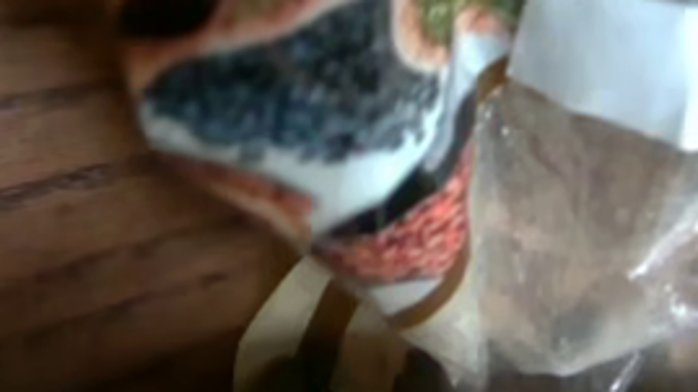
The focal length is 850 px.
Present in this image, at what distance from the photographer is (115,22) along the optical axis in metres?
0.065

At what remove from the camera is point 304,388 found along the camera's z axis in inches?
3.52

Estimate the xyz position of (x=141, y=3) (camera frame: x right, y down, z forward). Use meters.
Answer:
(-0.016, -0.015, 0.065)

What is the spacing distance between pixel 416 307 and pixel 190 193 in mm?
31

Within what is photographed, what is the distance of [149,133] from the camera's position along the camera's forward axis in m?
0.070

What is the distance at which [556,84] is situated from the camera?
3.64 inches

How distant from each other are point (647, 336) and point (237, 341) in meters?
0.056

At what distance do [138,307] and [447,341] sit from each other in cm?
4.0

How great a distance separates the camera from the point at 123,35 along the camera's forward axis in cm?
6.6

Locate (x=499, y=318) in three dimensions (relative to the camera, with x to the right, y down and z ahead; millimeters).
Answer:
(19, 15, 109)

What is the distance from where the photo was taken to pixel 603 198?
104mm

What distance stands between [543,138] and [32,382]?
2.35 inches

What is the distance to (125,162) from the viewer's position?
0.237ft

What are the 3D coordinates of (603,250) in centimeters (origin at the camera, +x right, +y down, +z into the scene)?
(3.2, 0.7, 10.8)

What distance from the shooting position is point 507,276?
0.106m

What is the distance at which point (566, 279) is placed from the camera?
0.356 feet
